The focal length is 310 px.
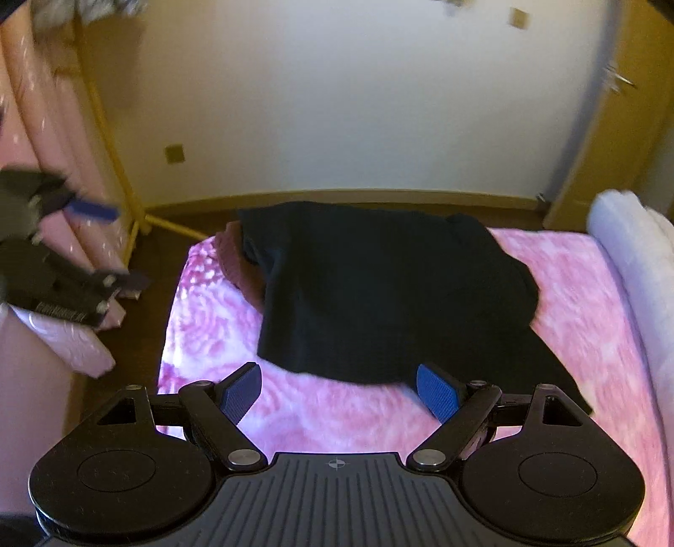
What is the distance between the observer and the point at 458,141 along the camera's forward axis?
3.137 ft

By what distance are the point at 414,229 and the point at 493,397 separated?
1.262 feet

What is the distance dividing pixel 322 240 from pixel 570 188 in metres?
1.098

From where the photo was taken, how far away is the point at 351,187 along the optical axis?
3.765ft

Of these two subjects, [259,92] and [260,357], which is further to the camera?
[259,92]

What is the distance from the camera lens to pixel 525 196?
1112 mm

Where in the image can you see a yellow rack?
(118,167)

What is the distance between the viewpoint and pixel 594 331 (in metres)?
0.400

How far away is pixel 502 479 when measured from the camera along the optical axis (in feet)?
0.154

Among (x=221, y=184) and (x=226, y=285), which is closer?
(x=226, y=285)

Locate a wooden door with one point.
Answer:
(611, 126)

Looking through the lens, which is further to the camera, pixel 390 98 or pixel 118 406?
pixel 390 98

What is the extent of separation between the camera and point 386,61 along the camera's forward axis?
0.740 meters

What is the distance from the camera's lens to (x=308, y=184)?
1136mm

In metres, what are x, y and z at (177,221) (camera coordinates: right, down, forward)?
(-0.638, -0.298, 1.180)

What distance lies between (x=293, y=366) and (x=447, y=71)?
3.141ft

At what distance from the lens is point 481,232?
438 mm

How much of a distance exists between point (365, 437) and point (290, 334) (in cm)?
14.3

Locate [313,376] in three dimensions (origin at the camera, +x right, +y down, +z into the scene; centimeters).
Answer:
(-1.9, 9.5, 35.3)
